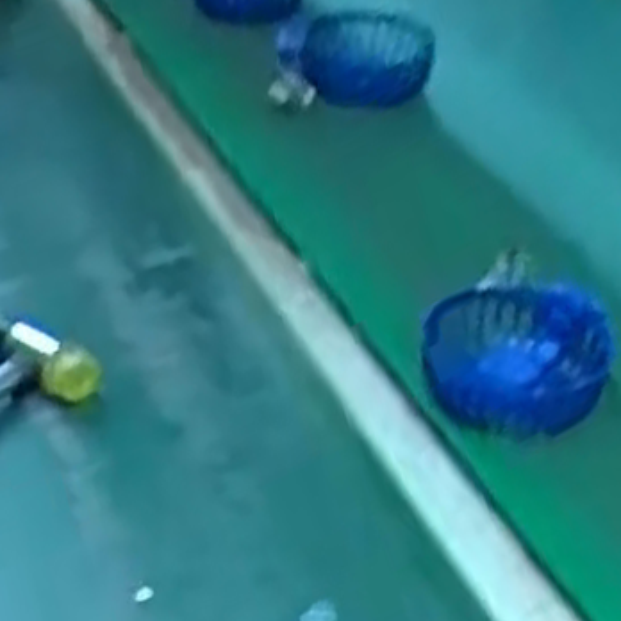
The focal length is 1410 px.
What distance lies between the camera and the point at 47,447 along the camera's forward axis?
629 mm

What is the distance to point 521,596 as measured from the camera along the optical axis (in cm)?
57.3

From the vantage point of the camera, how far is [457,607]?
0.560 m

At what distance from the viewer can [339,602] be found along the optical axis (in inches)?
21.65

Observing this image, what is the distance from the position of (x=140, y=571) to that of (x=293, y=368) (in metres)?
0.141

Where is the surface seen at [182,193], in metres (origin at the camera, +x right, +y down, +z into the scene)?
(-0.068, -0.062, 0.753)

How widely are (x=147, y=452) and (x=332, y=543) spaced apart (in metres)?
0.100

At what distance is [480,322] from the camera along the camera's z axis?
0.699m

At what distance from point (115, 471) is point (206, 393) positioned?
0.069 meters

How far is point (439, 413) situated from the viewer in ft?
2.163

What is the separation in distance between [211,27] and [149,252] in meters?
0.339

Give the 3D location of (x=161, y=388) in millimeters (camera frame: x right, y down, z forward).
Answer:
(-71, 37, 670)

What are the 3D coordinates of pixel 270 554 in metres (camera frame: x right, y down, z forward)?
(-0.016, 0.101, 0.577)

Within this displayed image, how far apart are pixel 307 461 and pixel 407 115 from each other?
378 mm

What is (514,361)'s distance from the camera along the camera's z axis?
2.269ft

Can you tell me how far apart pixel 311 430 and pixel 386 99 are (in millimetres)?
352

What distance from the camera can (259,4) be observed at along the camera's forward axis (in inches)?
41.48

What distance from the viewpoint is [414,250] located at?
100.4 cm
